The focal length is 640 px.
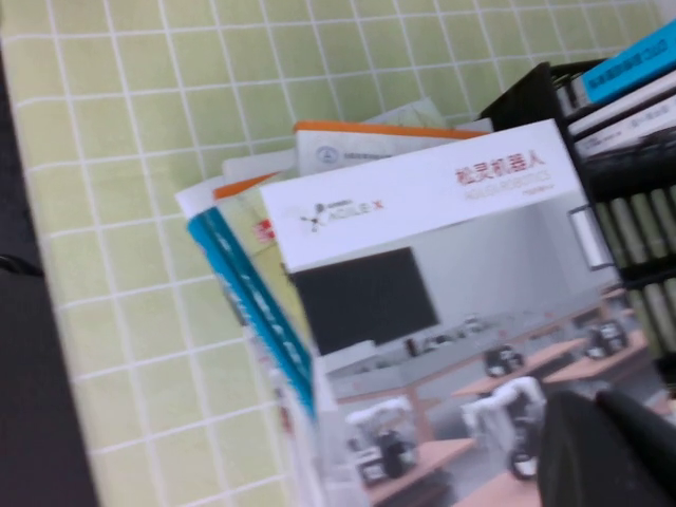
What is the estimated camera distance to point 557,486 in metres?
0.104

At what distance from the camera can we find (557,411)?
0.107 metres

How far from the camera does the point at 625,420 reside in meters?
0.100

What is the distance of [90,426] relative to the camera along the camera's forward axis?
0.418m

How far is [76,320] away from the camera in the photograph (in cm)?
42.7

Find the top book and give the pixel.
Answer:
(423, 254)

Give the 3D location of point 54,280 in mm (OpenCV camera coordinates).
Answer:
(-183, 13, 428)

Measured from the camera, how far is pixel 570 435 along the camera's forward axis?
9.6 cm

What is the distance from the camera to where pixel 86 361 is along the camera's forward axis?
42.4 centimetres

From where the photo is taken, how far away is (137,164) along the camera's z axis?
0.461 meters
